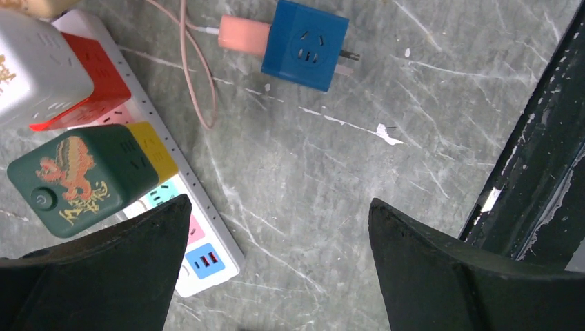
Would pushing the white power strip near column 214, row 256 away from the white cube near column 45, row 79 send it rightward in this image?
yes
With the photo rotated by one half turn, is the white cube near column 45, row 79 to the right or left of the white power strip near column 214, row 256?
right
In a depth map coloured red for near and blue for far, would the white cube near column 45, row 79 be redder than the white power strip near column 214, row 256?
yes
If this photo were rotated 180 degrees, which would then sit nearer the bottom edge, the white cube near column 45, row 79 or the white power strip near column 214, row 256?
the white cube
